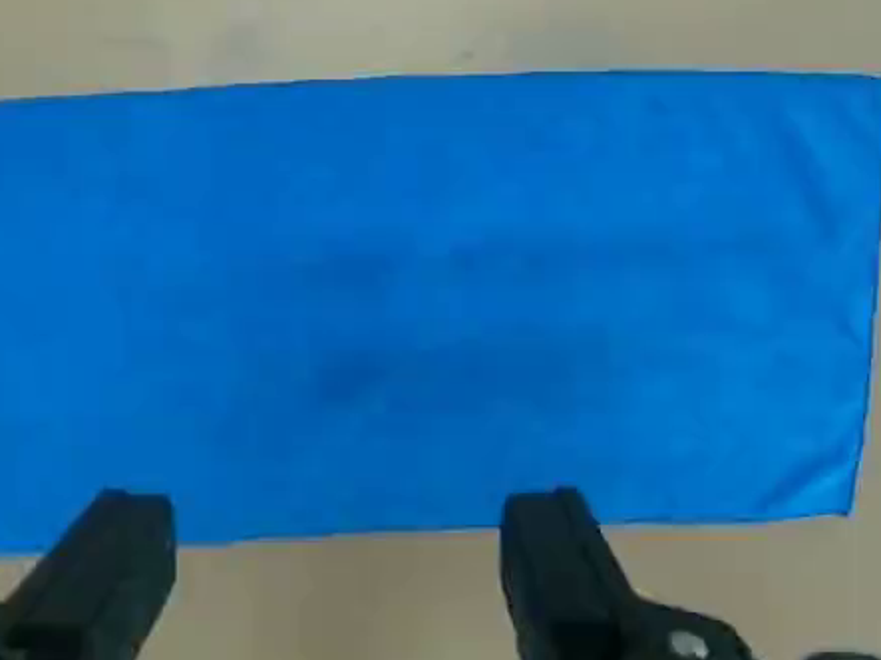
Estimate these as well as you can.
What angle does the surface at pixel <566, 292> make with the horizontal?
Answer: about 0°
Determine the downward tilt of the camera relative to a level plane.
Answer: about 74°
